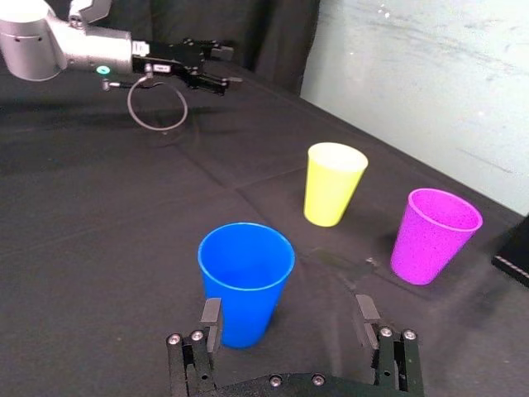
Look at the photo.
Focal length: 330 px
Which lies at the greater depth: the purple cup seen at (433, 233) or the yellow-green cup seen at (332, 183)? The yellow-green cup.
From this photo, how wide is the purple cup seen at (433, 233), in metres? 0.058 metres.
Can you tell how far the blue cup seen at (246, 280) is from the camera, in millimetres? 273 millimetres.
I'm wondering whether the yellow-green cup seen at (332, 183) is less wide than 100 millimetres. Yes.
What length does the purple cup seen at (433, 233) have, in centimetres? 9.4 centimetres.
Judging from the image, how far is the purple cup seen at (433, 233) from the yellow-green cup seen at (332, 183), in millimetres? 106 millimetres.
